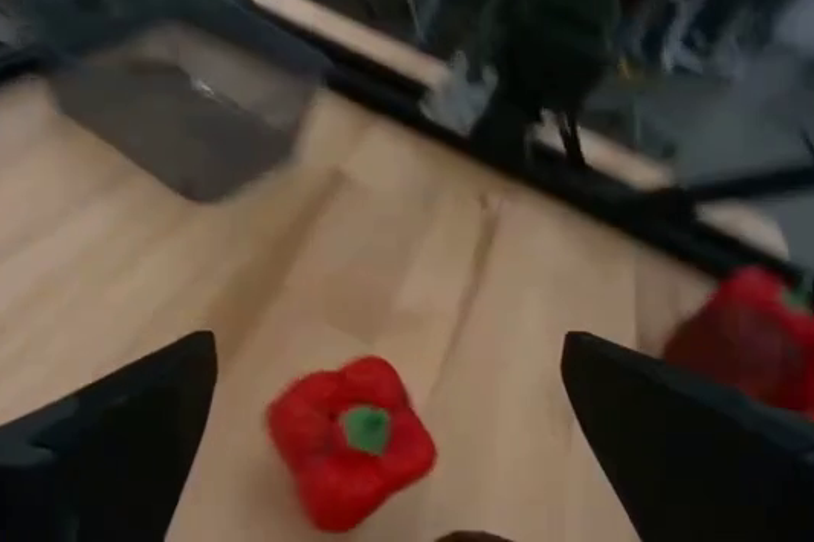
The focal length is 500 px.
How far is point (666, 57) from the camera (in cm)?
255.0
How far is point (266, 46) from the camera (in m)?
0.40
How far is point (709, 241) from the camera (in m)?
0.49
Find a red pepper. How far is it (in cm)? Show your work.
Position in the image: (350, 435)
Edge pixels: (315, 373), (383, 502)
Size in pixels = √((383 − 315)² + (502 − 373)²) = 146 px
Physical size ≈ 5.8 cm
Distance from the camera = focal length × physical size / size in pixels = 500 × 5.8 / 146 = 19.9 cm
